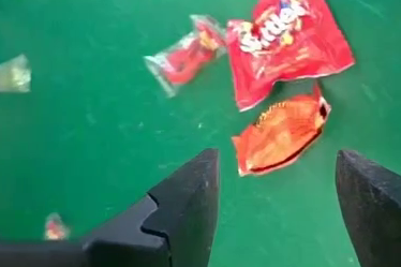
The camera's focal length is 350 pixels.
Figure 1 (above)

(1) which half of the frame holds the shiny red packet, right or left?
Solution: right
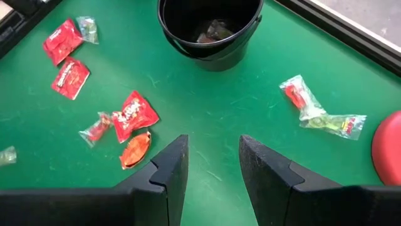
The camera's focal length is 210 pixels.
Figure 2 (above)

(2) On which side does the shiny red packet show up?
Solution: left
